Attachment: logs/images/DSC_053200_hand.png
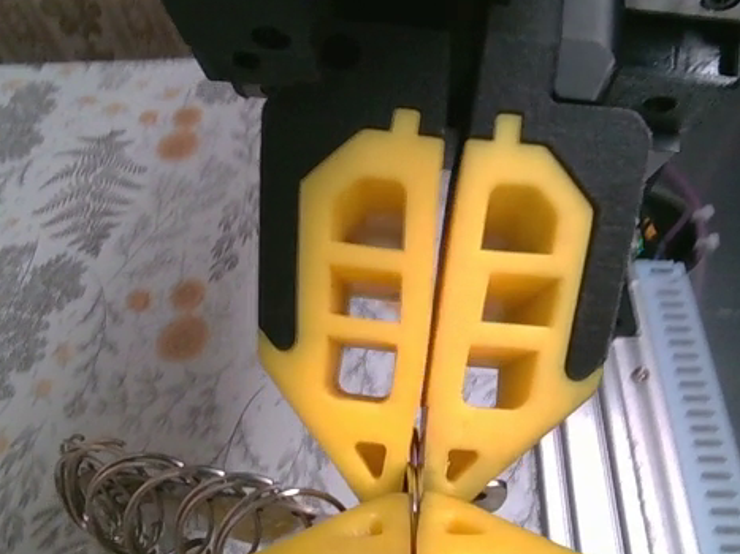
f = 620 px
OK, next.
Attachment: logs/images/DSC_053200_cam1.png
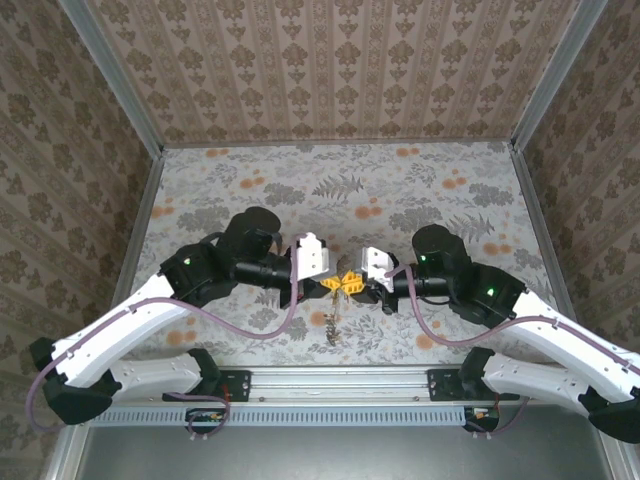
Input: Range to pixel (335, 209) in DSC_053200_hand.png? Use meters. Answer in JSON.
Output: {"value_m": 0.093}
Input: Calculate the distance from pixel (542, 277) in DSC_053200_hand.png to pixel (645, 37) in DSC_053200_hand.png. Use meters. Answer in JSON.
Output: {"value_m": 0.053}
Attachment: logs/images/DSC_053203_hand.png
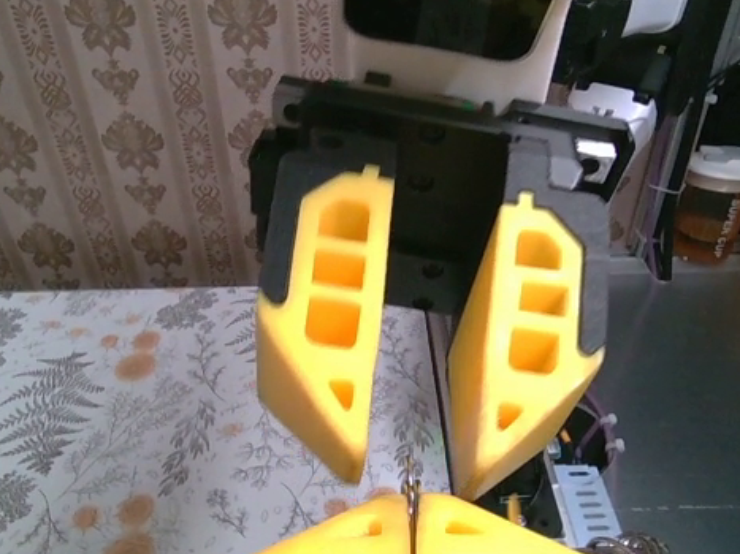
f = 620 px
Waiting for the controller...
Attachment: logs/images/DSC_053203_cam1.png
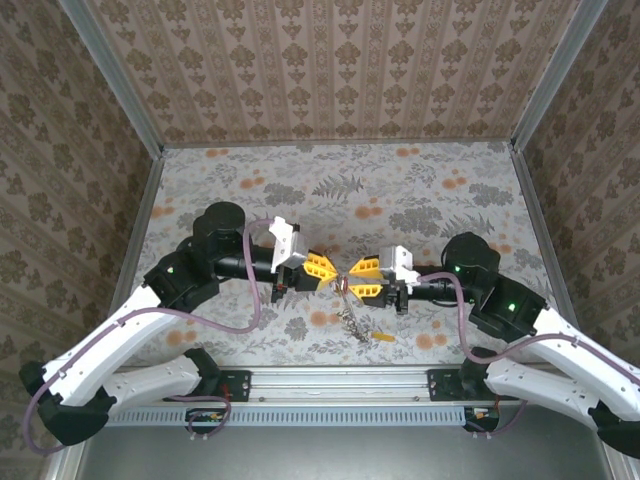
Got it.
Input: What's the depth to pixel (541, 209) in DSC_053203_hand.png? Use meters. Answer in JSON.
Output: {"value_m": 0.142}
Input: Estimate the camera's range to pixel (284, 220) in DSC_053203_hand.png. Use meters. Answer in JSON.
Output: {"value_m": 0.133}
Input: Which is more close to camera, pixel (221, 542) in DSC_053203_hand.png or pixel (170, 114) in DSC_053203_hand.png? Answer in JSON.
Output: {"value": "pixel (221, 542) in DSC_053203_hand.png"}
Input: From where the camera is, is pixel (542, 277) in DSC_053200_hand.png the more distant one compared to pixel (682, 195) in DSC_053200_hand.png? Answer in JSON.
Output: {"value": false}
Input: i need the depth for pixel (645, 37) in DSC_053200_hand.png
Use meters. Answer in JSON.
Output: {"value_m": 0.109}
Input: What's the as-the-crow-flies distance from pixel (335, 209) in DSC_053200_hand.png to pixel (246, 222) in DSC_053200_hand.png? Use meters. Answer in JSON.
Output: {"value_m": 0.457}
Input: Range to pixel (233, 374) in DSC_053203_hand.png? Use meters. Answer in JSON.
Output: {"value_m": 0.631}
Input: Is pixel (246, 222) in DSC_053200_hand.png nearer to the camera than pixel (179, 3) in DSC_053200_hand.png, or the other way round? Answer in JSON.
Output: {"value": "pixel (179, 3) in DSC_053200_hand.png"}
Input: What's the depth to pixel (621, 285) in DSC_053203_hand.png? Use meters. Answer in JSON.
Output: {"value_m": 0.742}
